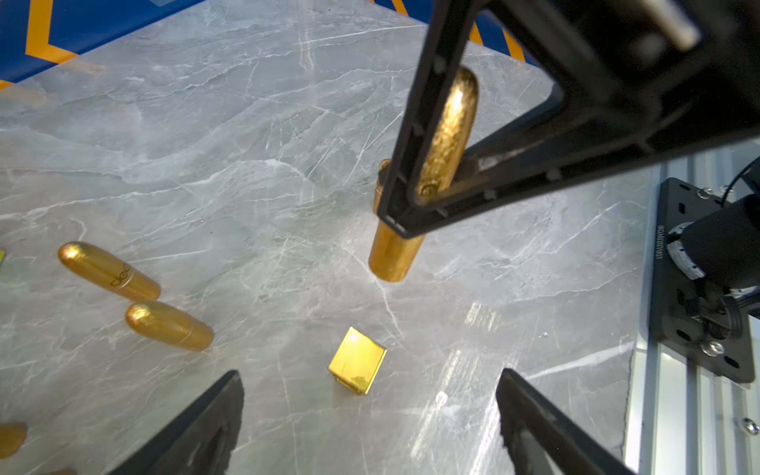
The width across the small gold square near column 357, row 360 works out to 2.2 centimeters.
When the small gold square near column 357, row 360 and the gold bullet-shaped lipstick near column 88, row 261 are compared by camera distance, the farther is the gold bullet-shaped lipstick.
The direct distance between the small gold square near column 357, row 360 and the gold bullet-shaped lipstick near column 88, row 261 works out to 17.2 centimeters.
